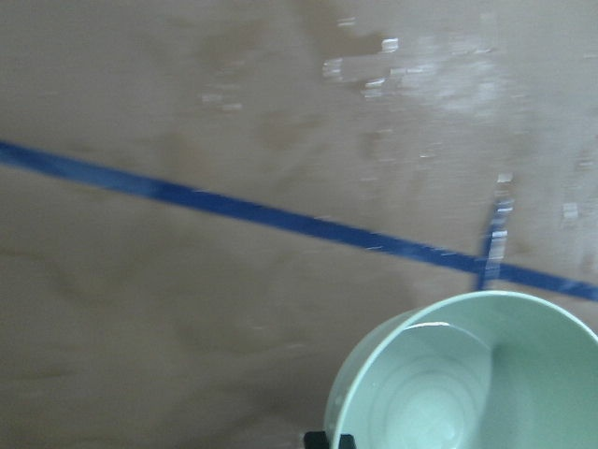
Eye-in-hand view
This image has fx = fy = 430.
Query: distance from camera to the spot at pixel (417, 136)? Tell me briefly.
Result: That's 23.7 cm.
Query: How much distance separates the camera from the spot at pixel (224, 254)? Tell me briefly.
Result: Approximately 20.7 cm.
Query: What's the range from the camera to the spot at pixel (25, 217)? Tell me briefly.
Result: 18.6 cm from the camera.
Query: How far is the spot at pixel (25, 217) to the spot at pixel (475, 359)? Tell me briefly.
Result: approx 21.5 cm
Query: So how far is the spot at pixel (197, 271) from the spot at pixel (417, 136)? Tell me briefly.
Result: I'd say 13.6 cm.
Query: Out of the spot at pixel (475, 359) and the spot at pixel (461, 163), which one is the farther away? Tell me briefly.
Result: The spot at pixel (461, 163) lies farther out.
